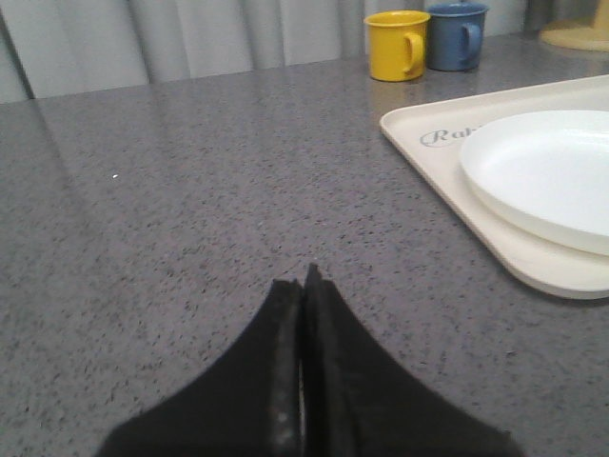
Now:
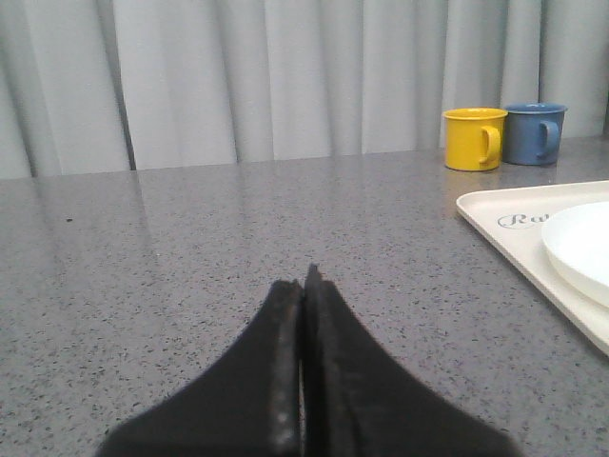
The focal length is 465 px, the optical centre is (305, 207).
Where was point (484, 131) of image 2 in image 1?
[407, 39]
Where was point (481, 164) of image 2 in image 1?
[405, 73]
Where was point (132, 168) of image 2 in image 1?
[31, 97]
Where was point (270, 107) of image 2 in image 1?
[179, 16]
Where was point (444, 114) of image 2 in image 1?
[367, 20]
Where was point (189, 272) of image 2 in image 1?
[105, 223]
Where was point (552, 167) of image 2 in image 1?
[474, 71]
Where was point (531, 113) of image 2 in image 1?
[453, 16]
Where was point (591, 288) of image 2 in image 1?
[504, 211]
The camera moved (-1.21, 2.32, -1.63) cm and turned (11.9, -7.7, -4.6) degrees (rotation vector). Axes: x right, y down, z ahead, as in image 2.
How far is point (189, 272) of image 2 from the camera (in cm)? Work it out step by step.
Same point in image 1: (105, 223)
Lens distortion: small
Without the rotation = (105, 223) rotated by (-11.9, 7.7, 4.6) degrees = (167, 305)
Disparity in y = 305 − 272 = 33 px
Pixels from centre = 305 − 207 = 98 px
Depth = (focal length × move down − pixels from centre × move ahead) ÷ disparity = (465 × 2.32 − 98 × (-1.63)) ÷ 33 = (1078.8 − (-159.74)) ÷ 33 = 1238.54 ÷ 33 = 37.5 cm
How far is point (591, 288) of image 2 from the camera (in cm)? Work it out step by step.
Same point in image 1: (504, 211)
Lens distortion: small
Without the rotation = (504, 211) rotated by (-11.9, 7.7, 4.6) degrees = (585, 334)
Disparity in y = 334 − 288 = 46 px
Pixels from centre = 334 − 207 = 127 px
Depth = (focal length × move down − pixels from centre × move ahead) ÷ disparity = (465 × 2.32 − 127 × (-1.63)) ÷ 46 = (1078.8 − (-207.01)) ÷ 46 = 1285.81 ÷ 46 = 28.0 cm
